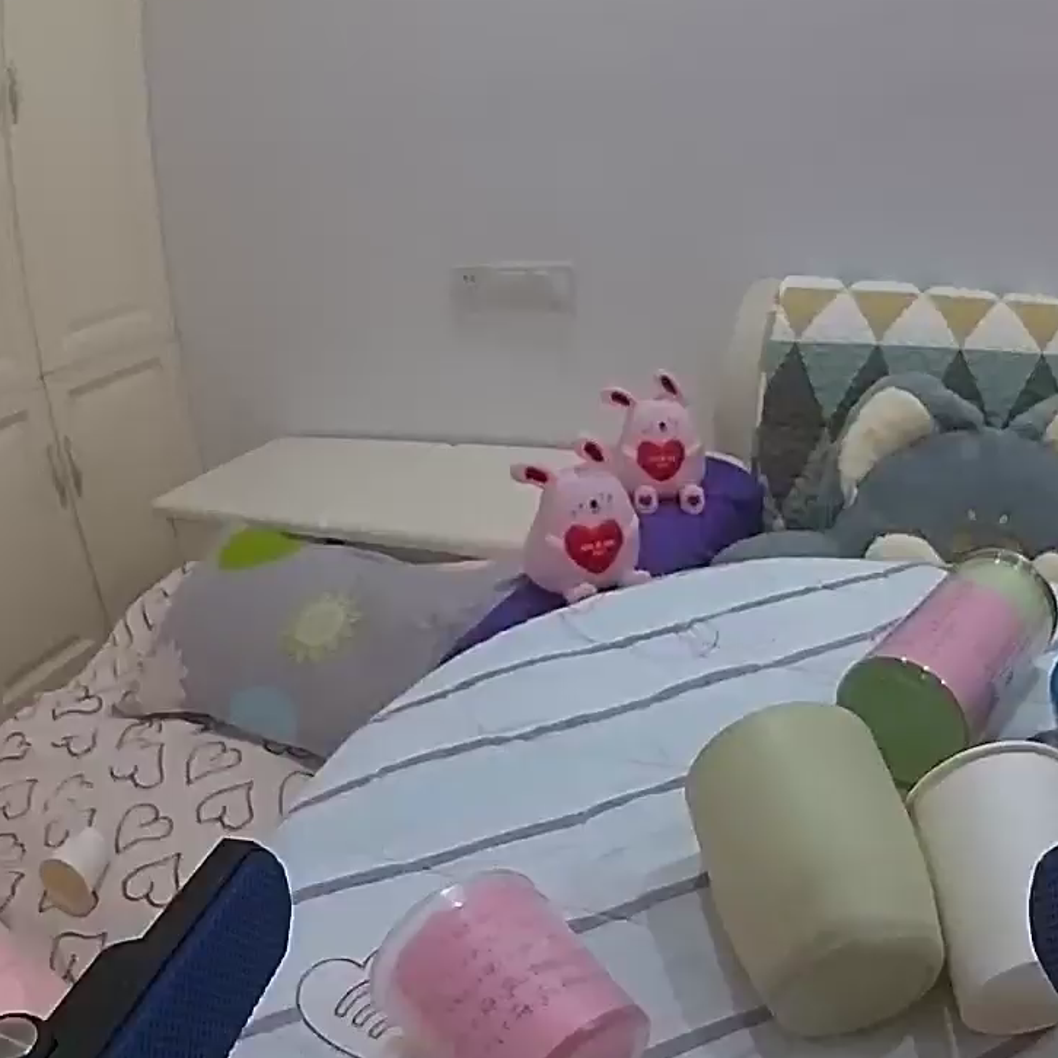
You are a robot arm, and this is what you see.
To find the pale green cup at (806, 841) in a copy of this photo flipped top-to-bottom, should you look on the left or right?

right

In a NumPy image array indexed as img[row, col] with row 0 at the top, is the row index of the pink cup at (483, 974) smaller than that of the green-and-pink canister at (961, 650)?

no

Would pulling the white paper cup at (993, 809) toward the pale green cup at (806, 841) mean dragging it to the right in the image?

no

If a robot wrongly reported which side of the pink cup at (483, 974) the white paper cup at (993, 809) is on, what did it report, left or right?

left

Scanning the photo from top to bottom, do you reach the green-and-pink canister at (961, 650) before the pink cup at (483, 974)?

yes

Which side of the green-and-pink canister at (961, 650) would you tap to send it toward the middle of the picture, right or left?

right

